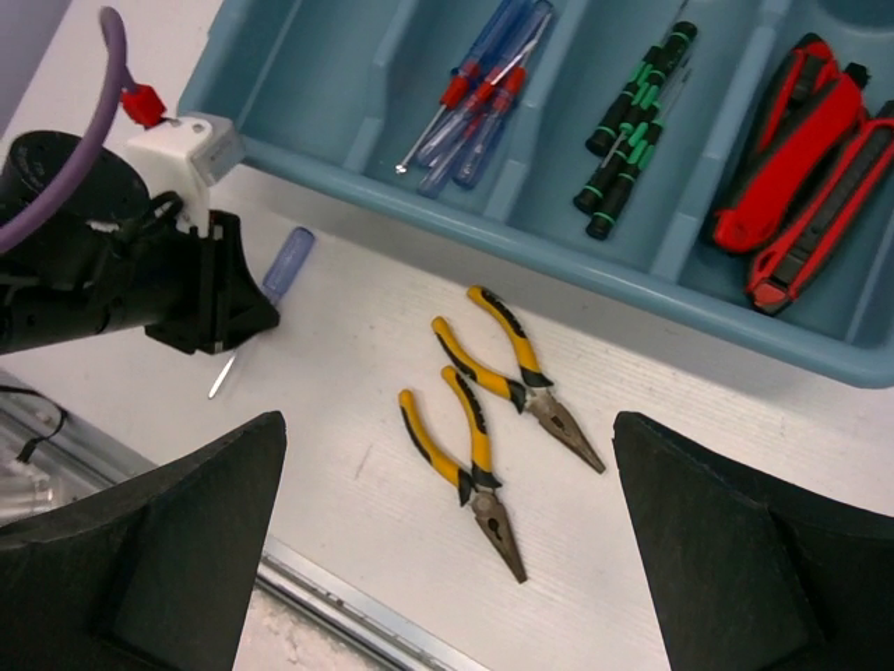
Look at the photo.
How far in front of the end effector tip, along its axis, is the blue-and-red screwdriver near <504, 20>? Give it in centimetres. 40 cm.
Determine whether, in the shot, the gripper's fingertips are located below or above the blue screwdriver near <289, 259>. Below.
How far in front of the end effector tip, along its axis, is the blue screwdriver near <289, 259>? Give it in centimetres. 28 cm.
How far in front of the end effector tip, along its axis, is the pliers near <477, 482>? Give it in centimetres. 10 cm.
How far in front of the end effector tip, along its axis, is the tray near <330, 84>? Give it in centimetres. 40 cm.
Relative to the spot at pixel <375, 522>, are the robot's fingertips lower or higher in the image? Higher.
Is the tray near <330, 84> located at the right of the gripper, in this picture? No.
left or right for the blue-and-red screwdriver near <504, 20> Right.
